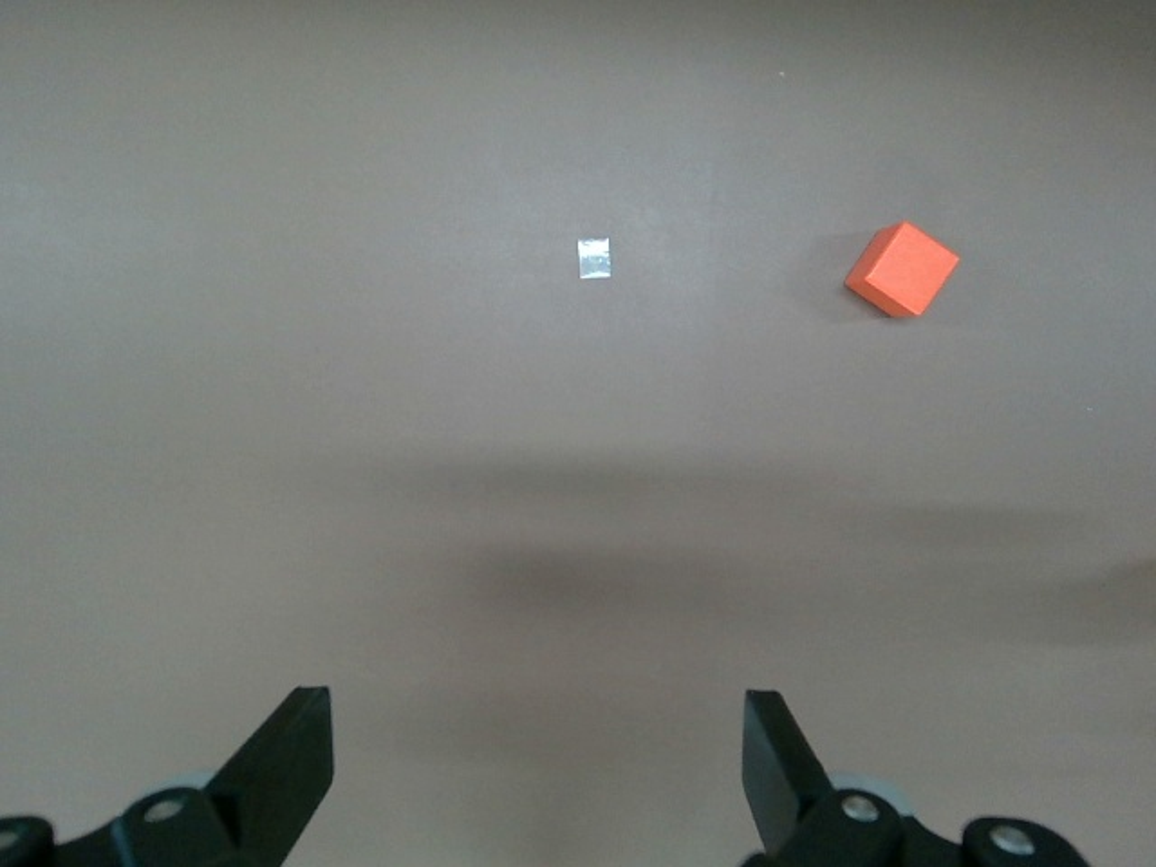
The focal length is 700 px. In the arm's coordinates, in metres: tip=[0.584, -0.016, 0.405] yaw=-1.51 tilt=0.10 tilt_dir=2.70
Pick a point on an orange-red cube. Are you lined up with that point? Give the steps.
Orange-red cube: at (905, 266)
Going straight down, the gripper lands at: (596, 427)
Offset right in the image ~ 0.224 m
Offset up in the image ~ 0.120 m
Image right, in the arm's axes = (cos(yaw), sin(yaw)) = (cos(-1.51), sin(-1.51)) = (0.061, -0.998)
Image up, in the arm's axes = (-sin(yaw), cos(yaw)) = (0.998, 0.061)
Move = offset right * image right + offset up * image up = 0.224 * (0.061, -0.998) + 0.120 * (0.998, 0.061) = (0.133, -0.216) m
Target = tip + move = (0.584, -0.016) + (0.133, -0.216) = (0.717, -0.232) m
Distance to move = sqrt(0.133**2 + (-0.216)**2) = 0.254 m
Lined up (within 0.02 m)? 0.254 >= 0.02, so no
